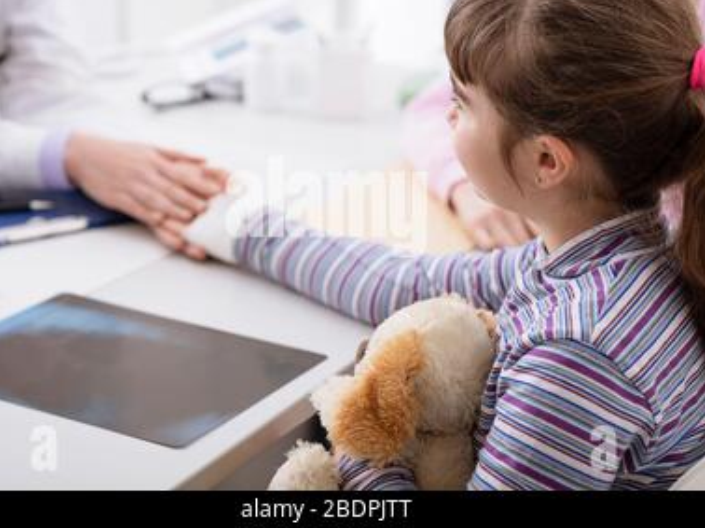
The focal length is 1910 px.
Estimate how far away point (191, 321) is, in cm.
181.8
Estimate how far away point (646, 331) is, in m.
1.52
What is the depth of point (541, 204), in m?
1.61
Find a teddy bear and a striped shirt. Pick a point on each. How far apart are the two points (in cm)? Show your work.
Teddy bear: at (405, 400), depth ≈ 155.5 cm
Striped shirt: at (552, 349), depth ≈ 150.2 cm
Gap in the image plane ≈ 12.2 cm
Depth gap = 155.5 - 150.2 = 5.3 cm
Distance = √(gap in the image plane² + depth gap²) = √(12.2² + 5.3²) = 13.3 cm
